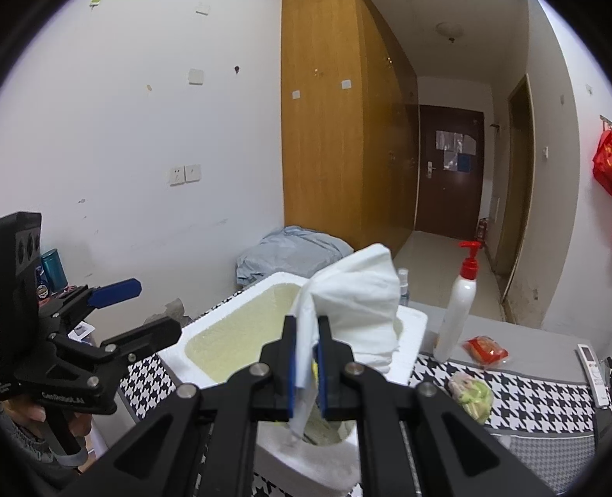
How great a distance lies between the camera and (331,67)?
1.181m

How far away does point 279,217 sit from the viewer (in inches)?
67.85

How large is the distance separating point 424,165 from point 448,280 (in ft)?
6.666

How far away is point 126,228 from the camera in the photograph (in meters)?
0.832

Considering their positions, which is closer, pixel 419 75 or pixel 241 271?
pixel 241 271

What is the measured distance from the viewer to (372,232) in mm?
1680

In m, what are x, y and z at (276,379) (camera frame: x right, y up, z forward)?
(-0.010, -0.045, 0.074)

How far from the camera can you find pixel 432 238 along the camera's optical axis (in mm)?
3318

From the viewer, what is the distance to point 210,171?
1.155 meters

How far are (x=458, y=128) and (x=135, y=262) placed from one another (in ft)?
13.265

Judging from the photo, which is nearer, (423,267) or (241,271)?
(241,271)

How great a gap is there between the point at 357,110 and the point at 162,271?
1374 mm

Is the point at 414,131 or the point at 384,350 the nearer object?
the point at 384,350

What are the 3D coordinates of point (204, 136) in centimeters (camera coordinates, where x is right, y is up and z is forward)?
(-52.4, 58.6, 106.4)

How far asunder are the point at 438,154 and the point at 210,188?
10.988 ft

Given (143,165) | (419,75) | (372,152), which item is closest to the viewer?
(143,165)

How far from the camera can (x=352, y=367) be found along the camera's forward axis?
0.077 metres

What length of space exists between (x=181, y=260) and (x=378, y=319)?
119.3 centimetres

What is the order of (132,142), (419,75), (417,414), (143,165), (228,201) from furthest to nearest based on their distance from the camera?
1. (419,75)
2. (228,201)
3. (143,165)
4. (132,142)
5. (417,414)

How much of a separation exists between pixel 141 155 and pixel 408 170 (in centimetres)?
273.6

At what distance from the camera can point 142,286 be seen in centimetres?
93.4

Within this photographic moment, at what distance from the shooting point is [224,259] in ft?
4.451

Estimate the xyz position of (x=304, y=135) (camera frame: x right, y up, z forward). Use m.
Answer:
(-0.013, 0.745, 1.459)
